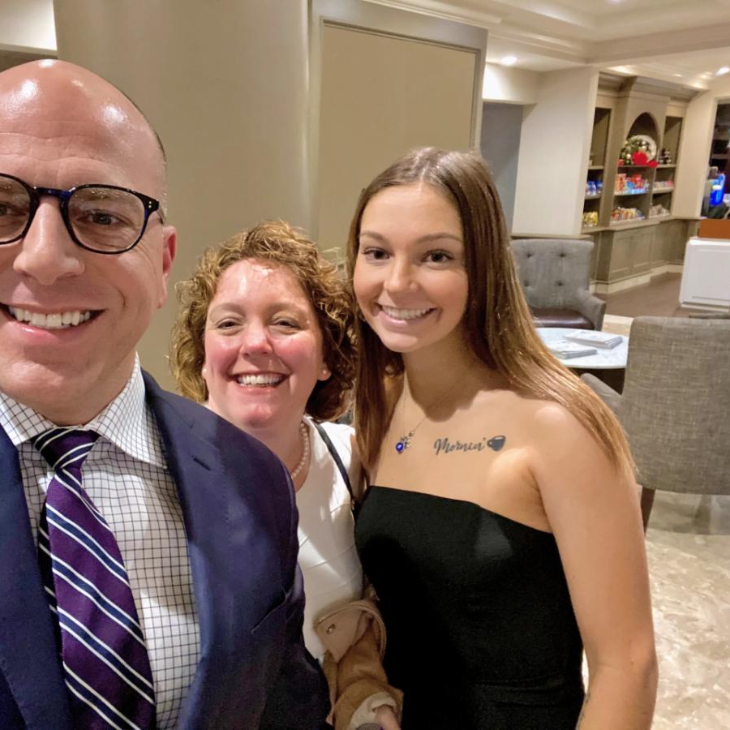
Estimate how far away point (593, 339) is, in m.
3.865
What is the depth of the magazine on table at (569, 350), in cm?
361.7
